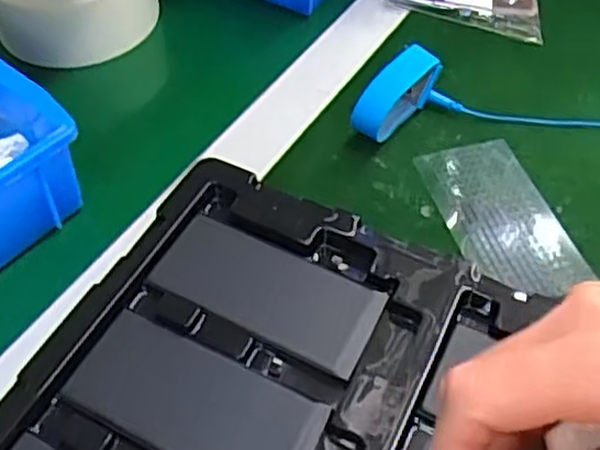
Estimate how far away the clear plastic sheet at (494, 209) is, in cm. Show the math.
Opposite edges: (453, 147), (555, 298)
Actual span ≈ 10.1 cm
Span in the image = √((555 - 453)² + (298 - 147)²) = 182 px
Focal length ≈ 730 px
Distance from the camera = focal length × actual span / span in the image = 730 × 10.1 / 182 = 40.5 cm
